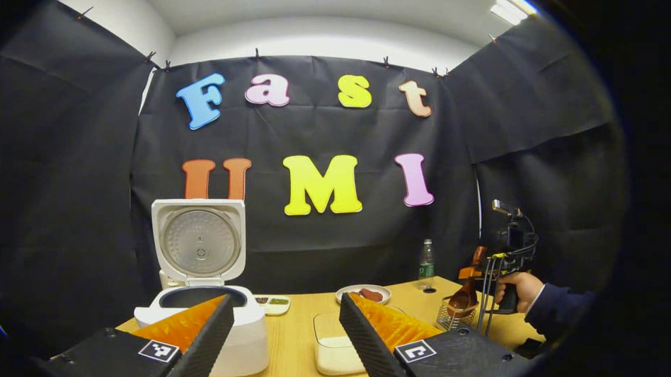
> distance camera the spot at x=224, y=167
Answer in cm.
roughly 89.8 cm
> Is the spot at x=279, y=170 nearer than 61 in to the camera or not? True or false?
true
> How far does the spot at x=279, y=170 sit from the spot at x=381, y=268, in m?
roughly 0.687 m
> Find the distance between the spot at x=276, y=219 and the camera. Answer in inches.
roughly 36.1 in
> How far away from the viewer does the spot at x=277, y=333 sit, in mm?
roughly 455 mm
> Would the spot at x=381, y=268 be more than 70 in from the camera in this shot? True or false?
false
